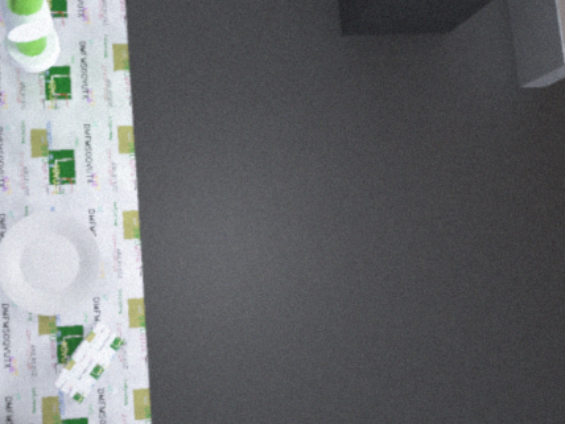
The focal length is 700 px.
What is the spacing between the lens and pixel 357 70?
7.910ft

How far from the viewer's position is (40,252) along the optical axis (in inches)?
50.50

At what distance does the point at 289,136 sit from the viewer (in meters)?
2.317

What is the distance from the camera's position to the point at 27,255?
127.5cm

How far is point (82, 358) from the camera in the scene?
1.216 meters

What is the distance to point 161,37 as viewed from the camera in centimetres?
224.2

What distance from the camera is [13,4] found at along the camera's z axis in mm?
1081
